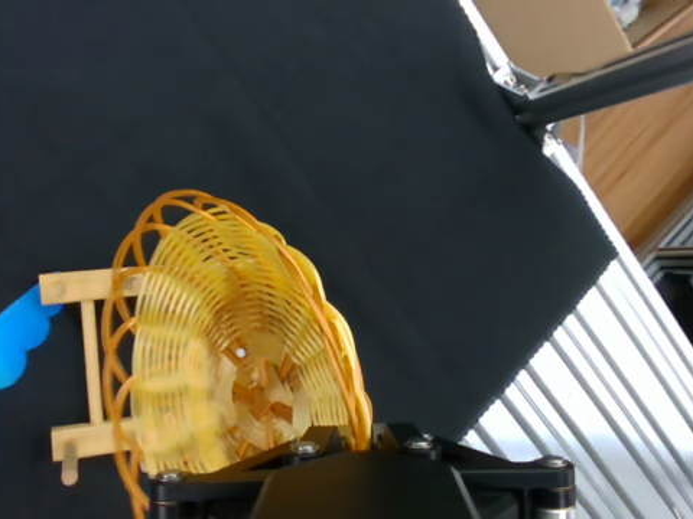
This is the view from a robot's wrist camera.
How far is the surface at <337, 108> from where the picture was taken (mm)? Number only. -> 572
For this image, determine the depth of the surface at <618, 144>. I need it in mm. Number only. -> 2003
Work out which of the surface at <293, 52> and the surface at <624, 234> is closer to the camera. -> surface at <293, 52>
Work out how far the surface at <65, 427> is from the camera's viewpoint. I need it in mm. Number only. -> 481
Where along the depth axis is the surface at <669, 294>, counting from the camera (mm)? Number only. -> 1710
